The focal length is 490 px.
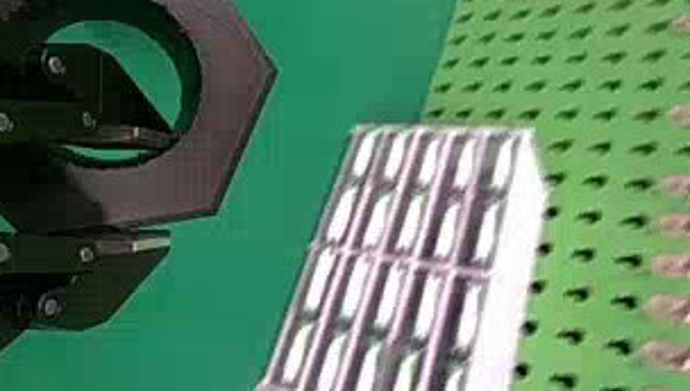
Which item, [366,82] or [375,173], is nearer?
[375,173]

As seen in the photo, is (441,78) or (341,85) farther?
(441,78)

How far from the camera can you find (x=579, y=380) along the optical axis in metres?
0.52

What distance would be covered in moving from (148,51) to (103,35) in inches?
1.43

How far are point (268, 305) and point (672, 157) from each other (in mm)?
509

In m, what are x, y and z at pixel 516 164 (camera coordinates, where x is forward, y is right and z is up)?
(0.494, 0.176, 0.031)

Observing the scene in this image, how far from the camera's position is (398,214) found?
539 millimetres

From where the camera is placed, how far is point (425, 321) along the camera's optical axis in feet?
1.52

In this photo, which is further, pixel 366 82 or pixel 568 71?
pixel 568 71

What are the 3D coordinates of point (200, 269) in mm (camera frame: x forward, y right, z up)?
(450, -130, -67)

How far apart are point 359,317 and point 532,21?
56.3 centimetres

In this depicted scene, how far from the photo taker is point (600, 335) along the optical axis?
52.8 cm

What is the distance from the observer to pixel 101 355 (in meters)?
0.38

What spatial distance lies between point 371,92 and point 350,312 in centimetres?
30.2

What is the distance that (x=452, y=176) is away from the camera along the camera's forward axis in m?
0.53

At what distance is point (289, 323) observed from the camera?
0.54 meters

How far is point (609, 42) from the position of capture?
2.252 ft

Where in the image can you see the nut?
(230, 80)
